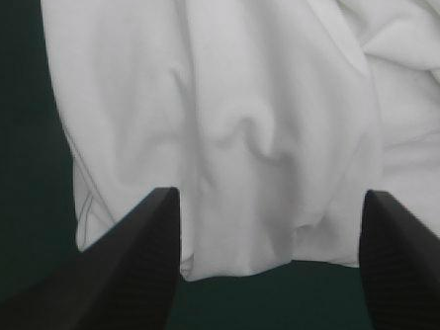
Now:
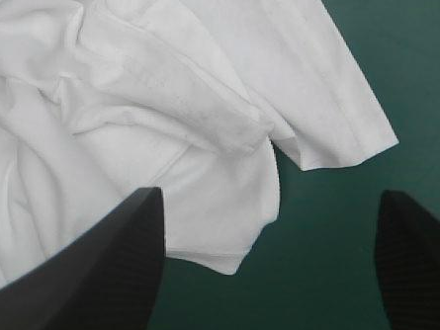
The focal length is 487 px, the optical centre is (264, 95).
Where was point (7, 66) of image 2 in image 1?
out of view
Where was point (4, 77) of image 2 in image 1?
out of view
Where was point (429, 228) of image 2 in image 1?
on the gripper
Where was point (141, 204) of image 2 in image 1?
on the gripper
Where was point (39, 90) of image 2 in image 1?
out of view
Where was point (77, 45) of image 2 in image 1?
out of view
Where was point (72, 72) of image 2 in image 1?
out of view
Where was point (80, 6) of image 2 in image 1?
out of view
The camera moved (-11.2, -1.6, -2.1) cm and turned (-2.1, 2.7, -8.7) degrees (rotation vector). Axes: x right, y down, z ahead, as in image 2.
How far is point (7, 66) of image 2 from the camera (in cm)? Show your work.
Same point in image 1: out of view, so can't triangulate
Estimated depth ≈ 23.9 cm
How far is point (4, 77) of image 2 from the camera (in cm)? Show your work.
Same point in image 1: out of view, so can't triangulate
Estimated depth ≈ 24.1 cm
